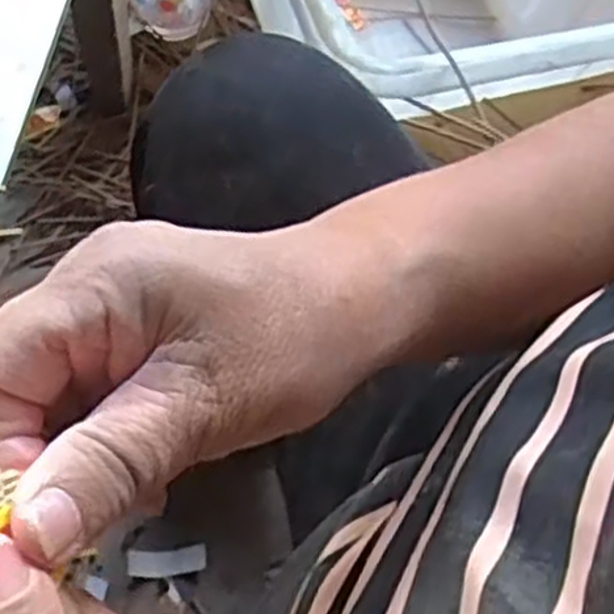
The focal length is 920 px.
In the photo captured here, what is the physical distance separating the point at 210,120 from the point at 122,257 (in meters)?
0.271

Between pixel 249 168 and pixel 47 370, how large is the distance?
0.861 ft

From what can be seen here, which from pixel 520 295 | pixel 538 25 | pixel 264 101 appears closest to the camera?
pixel 520 295

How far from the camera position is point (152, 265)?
0.206 m

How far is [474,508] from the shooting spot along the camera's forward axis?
0.751ft

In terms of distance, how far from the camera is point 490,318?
0.934ft

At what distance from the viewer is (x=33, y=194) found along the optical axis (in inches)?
35.07

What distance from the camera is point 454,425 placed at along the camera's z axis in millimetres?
268

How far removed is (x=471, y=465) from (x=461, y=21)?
91.8 cm

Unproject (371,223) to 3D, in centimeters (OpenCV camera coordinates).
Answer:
(1.7, -2.3, 25.3)

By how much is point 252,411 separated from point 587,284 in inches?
5.48

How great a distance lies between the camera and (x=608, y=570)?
8.03 inches

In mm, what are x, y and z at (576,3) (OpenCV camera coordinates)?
(276, -312, 943)

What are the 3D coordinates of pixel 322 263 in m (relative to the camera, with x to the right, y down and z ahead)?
(0.004, -0.011, 0.229)

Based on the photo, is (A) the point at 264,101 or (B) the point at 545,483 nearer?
(B) the point at 545,483

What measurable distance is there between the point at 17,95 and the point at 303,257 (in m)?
0.301

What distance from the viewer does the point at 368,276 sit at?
0.774ft

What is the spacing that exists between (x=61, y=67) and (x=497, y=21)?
1.671 feet

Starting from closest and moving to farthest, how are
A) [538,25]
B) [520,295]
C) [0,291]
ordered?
[520,295], [0,291], [538,25]

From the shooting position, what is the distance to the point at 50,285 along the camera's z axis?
0.205 meters

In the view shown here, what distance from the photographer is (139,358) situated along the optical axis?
210mm

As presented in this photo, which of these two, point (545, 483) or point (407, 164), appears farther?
point (407, 164)

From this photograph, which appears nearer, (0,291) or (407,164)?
(407,164)
